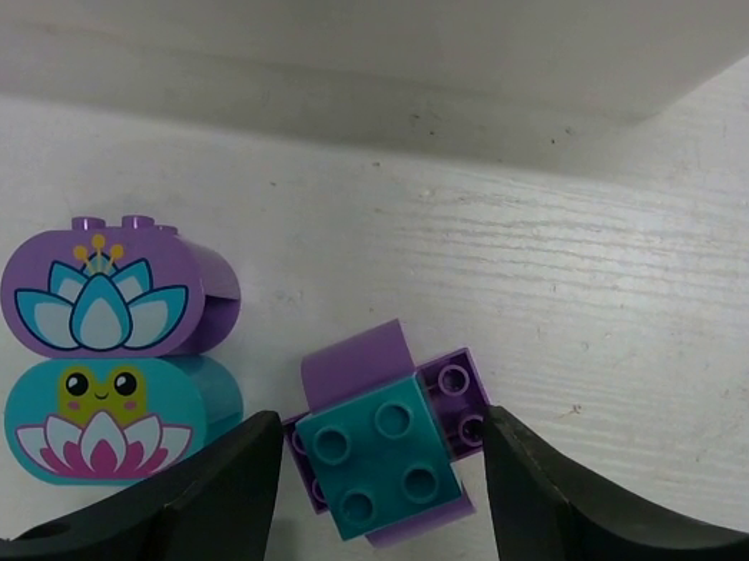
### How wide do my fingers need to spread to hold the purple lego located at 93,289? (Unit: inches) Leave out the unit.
1.5

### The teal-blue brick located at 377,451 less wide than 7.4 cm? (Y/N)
Y.

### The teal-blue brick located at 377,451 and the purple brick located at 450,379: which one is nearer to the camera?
teal-blue brick

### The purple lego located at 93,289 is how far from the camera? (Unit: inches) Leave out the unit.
6.5

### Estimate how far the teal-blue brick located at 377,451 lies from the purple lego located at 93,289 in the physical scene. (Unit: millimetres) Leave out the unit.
100

